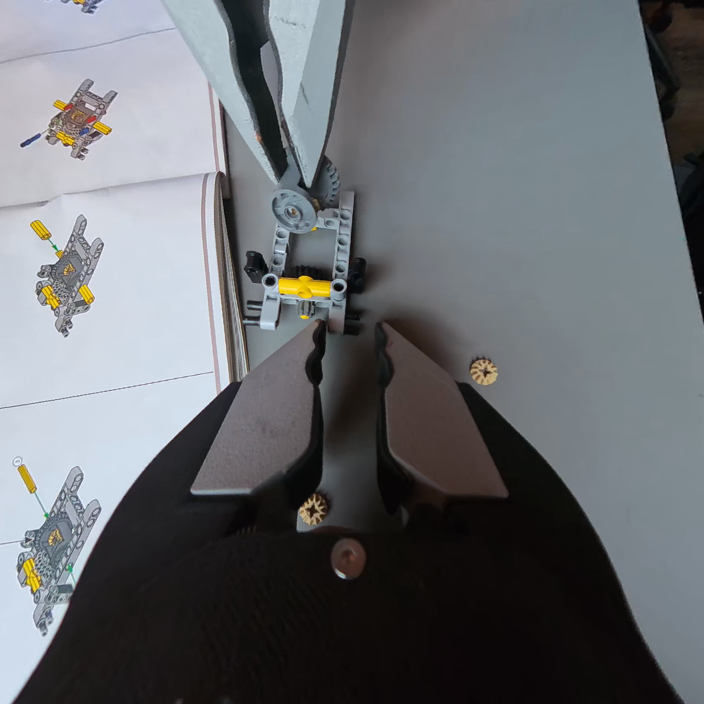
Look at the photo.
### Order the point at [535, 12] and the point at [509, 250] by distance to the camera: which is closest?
The point at [509, 250].

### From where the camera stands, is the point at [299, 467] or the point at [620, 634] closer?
The point at [620, 634].

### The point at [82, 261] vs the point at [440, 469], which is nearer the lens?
The point at [440, 469].

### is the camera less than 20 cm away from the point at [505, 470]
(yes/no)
Yes.

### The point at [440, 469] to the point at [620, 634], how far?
3.5 cm.

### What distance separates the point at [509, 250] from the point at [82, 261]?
23.3 cm.

